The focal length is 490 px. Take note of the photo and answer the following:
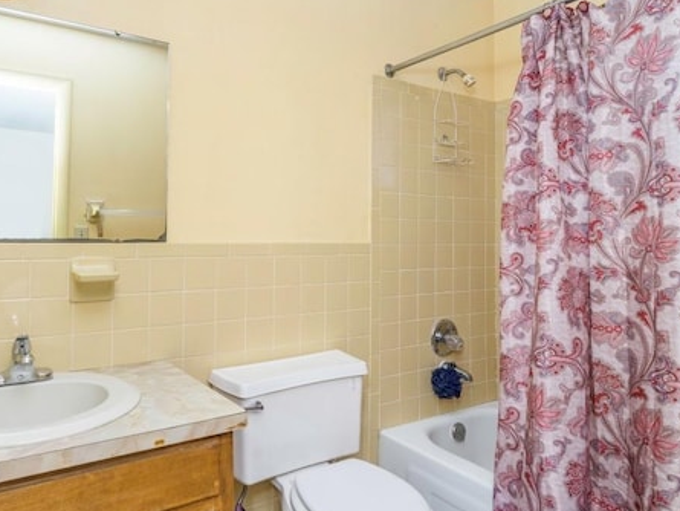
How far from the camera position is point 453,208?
2.24m

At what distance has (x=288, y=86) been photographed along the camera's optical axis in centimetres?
172

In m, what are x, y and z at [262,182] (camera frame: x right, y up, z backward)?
(-0.27, 0.25, -1.67)

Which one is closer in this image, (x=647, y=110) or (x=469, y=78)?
(x=647, y=110)

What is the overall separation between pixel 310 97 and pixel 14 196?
1.03 m

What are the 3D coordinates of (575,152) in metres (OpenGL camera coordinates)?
(0.70, 0.31, -1.50)

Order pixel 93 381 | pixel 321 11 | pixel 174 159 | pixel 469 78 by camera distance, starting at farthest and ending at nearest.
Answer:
1. pixel 469 78
2. pixel 321 11
3. pixel 174 159
4. pixel 93 381

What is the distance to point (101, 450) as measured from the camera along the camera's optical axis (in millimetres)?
922

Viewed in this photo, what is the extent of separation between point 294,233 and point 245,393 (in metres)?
0.59

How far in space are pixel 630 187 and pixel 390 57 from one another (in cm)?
108

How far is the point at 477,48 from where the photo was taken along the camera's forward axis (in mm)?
2348

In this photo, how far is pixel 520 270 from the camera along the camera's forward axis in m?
1.57

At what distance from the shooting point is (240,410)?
1.12 m

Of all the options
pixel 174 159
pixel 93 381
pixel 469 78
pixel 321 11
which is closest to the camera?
pixel 93 381

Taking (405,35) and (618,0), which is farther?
(405,35)

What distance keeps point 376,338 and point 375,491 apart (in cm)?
65

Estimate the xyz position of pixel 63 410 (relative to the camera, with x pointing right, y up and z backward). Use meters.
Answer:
(-0.72, -0.40, -1.23)

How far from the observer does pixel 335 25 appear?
1846 mm

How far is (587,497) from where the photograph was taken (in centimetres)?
146

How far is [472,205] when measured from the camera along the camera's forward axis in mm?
2323

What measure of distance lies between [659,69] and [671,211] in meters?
0.38

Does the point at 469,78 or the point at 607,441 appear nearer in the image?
the point at 607,441

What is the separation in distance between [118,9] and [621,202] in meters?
1.55
